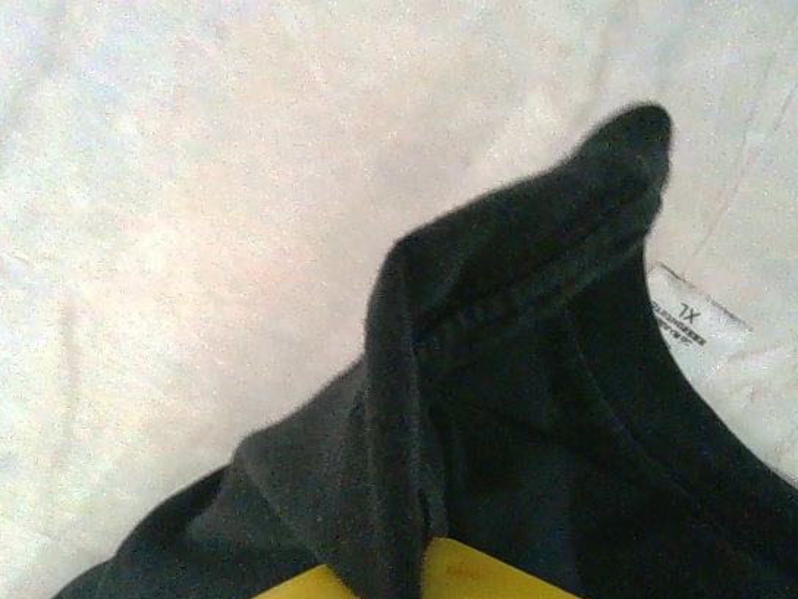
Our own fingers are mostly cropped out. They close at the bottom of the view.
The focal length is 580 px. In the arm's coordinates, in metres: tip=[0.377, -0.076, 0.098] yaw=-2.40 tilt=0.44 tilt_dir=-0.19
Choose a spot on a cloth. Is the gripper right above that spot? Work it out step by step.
Cloth: at (517, 417)
Where the gripper would land: (483, 447)
Offset right in the image ≈ 0.009 m
Offset up in the image ≈ 0.008 m
Image right, in the arm's axes = (cos(yaw), sin(yaw)) = (cos(-2.40), sin(-2.40)) = (-0.737, -0.675)
Image up, in the arm's axes = (-sin(yaw), cos(yaw)) = (0.675, -0.737)
Move = offset right · image right + offset up · image up = 0.009 · (-0.737, -0.675) + 0.008 · (0.675, -0.737) = (-0.001, -0.012) m
New position = tip + move = (0.377, -0.076) + (-0.001, -0.012) = (0.376, -0.088) m
Length of the move = √((-0.001)² + (-0.012)²) = 0.012 m
Lined up (within 0.02 m)? 0.012 < 0.02, so yes
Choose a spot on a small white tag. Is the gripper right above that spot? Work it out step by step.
Small white tag: at (701, 331)
Where the gripper would land: (483, 447)
Offset right in the image ≈ 0.057 m
Offset up in the image ≈ 0.033 m
Image right, in the arm's axes = (cos(yaw), sin(yaw)) = (cos(-2.40), sin(-2.40)) = (-0.737, -0.675)
Image up, in the arm's axes = (-sin(yaw), cos(yaw)) = (0.675, -0.737)
Move = offset right · image right + offset up · image up = 0.057 · (-0.737, -0.675) + 0.033 · (0.675, -0.737) = (-0.020, -0.063) m
New position = tip + move = (0.377, -0.076) + (-0.020, -0.063) = (0.357, -0.139) m
Length of the move = √((-0.020)² + (-0.063)²) = 0.066 m
Lined up (within 0.02 m)? 0.066 ≥ 0.02, so no
